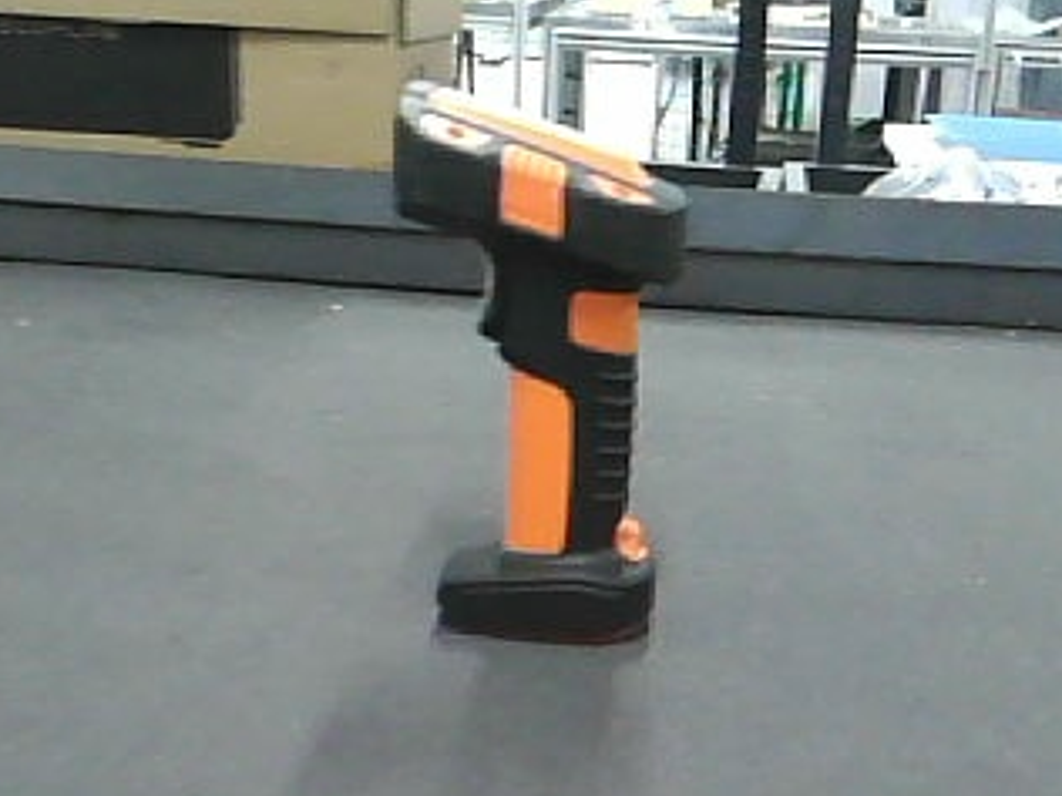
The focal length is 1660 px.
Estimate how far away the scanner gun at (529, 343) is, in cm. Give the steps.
True size ~ 17.9 cm
Opposite edges: (511, 640), (543, 124)
Apparent size = sqrt((543 - 511)**2 + (640 - 124)**2) = 517 px
Depth = focal length * true size / apparent size = 1660 * 17.9 / 517 = 57.5 cm
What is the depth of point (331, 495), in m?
0.726
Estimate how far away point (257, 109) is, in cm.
114.6
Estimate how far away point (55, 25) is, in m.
1.138
